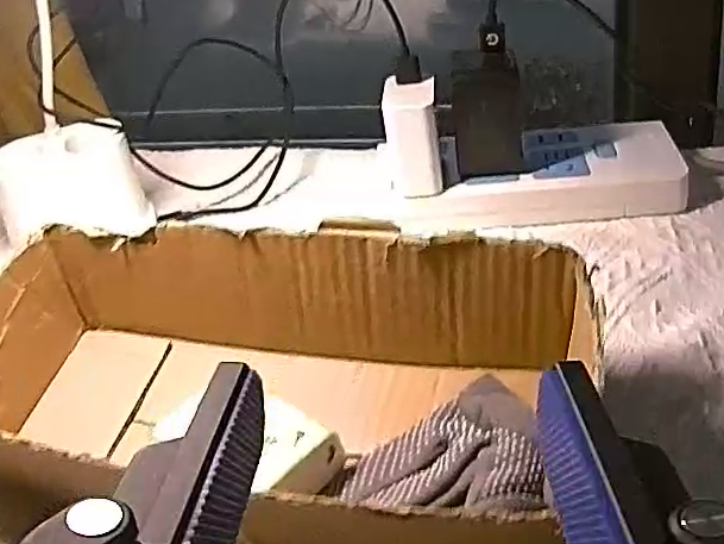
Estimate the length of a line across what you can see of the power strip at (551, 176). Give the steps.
Physical size ≈ 14.6 cm
Opposite edges: (445, 185), (686, 165)
Size in pixels = √((686 - 445)² + (185 - 165)²) = 242 px
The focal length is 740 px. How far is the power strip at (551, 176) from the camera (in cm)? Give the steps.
Distance = focal length · physical size / size in pixels = 740 · 14.6 / 242 = 44.6 cm
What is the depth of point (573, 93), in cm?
57.6
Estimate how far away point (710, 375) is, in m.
0.302
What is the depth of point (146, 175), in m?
0.511
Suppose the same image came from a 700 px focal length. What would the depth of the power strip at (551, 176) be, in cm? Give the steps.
Distance = focal length · physical size / size in pixels = 700 · 14.6 / 242 = 42.2 cm
